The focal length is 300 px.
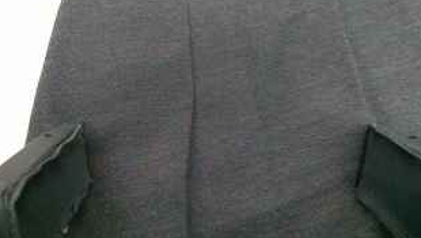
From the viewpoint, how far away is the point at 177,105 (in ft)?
0.41

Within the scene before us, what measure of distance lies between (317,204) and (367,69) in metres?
0.07

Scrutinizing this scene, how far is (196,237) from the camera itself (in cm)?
10.1

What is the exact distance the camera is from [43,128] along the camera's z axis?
4.53 inches

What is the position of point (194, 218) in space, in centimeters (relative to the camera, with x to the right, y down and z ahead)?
(-0.6, 3.5, 10.4)

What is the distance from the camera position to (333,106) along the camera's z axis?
122mm

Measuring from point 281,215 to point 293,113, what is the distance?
0.134 feet

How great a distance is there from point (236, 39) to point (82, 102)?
75mm

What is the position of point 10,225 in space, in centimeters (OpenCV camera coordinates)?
(-4.2, 2.2, 6.0)

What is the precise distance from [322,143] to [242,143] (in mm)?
31

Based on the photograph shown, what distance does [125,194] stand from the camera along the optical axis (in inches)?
4.17

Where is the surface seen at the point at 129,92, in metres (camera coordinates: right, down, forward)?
(-0.034, -0.011, 0.122)

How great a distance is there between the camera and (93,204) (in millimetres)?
105

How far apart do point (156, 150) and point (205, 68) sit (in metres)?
0.04

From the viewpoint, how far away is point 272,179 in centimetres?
11.0

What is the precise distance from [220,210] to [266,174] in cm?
2.2

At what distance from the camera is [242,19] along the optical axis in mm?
146

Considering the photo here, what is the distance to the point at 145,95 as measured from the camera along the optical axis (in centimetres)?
12.3
